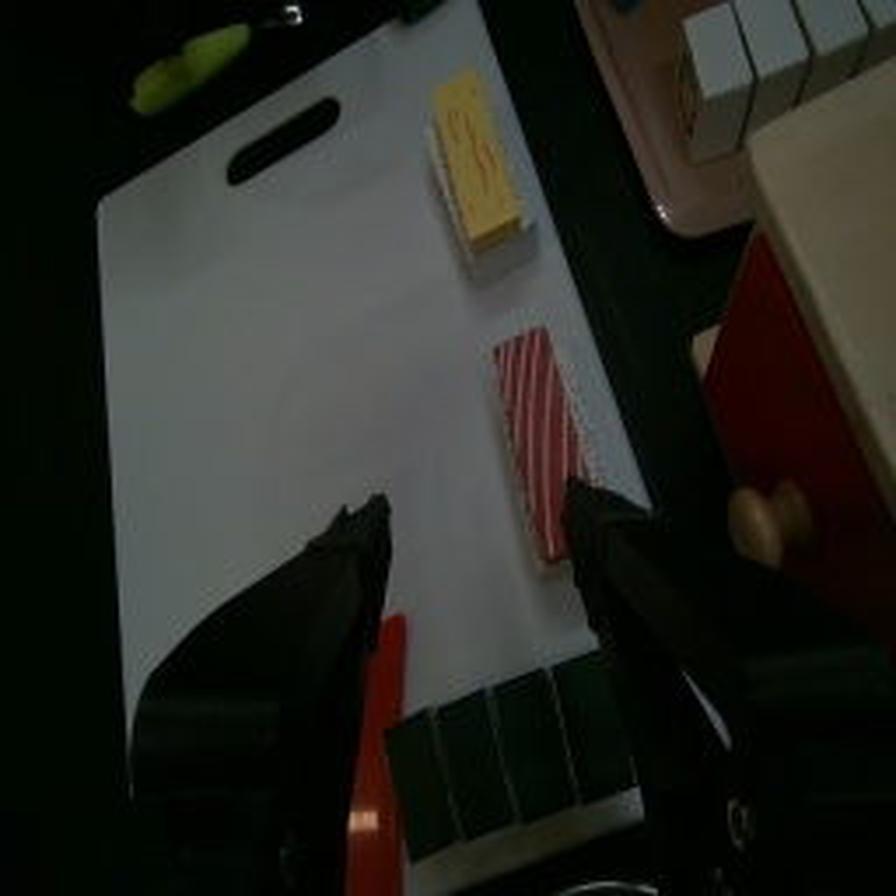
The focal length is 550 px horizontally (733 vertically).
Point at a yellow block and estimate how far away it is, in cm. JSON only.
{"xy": [477, 166], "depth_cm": 26.1}
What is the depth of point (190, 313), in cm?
32.7
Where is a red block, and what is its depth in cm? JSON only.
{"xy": [544, 439], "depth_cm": 22.4}
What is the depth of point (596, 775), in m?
0.188
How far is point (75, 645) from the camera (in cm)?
29.4
